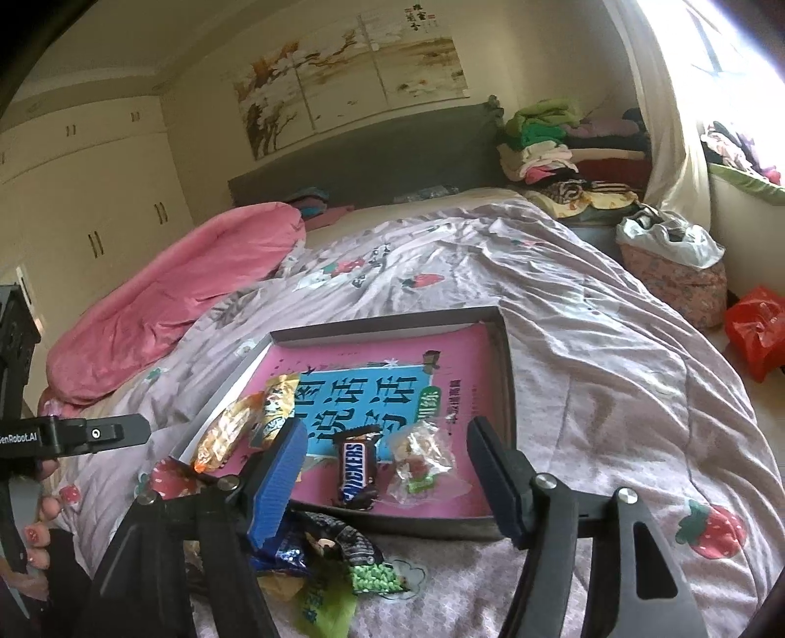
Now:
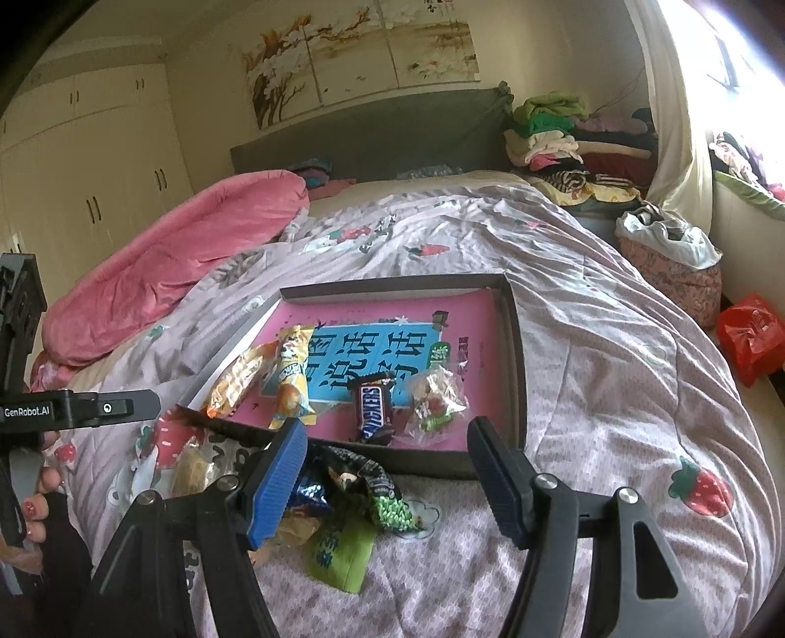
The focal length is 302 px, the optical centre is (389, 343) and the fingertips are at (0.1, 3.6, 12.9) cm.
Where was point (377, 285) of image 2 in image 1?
[367, 325]
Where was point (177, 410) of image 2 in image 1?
[170, 460]
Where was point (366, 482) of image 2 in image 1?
[342, 550]
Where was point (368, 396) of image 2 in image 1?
[350, 454]
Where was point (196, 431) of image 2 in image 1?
[188, 483]
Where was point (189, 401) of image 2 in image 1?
[180, 454]
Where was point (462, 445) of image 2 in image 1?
[445, 509]
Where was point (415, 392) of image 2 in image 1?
[396, 452]
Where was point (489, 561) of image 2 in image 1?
[474, 624]
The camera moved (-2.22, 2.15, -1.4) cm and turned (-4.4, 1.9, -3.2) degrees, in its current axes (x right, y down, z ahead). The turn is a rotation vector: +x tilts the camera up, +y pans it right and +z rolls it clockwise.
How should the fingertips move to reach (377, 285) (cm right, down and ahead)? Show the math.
Match in image 1: (367, 325)
Lens distortion: small
Corrected for the turn = (367, 325) rotated by (4.4, -1.9, 3.2) degrees = (358, 300)
Disparity in x = 358 − 377 = -19 px
Pixels from centre = 358 − 389 = -31 px
Depth = (focal length × move right − pixels from centre × move ahead) / disparity = (302 × (-2.22) − (-31) × (-1.4)) / (-19) = (-670.44 − 43.4) / (-19) = -713.84 / (-19) = 37.6 cm
Right of the camera = (x − centre x) × depth / focal length = (377 − 389) × 37.6 / 302 = -1.5 cm
Down from the camera = (y − centre y) × depth / focal length = (285 − 343) × 37.6 / 302 = -7.2 cm
Offset = (right, down, depth) − fingertips = (-1.5, -7.2, 37.6) − (0.1, 3.6, 12.9) = (-1.6, -10.8, 24.7) cm
Between the fingers? no
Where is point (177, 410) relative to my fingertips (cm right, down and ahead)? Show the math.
Match in image 1: (170, 460)
Lens distortion: too large to triangulate
Estimated depth ≈ 25.9 cm
Right of the camera ≈ -22.7 cm
Down from the camera ≈ 7.2 cm
Offset = (right, down, depth) − fingertips = (-22.7, 7.2, 25.9) − (0.1, 3.6, 12.9) = (-22.8, 3.6, 13.0) cm
Between the fingers? no
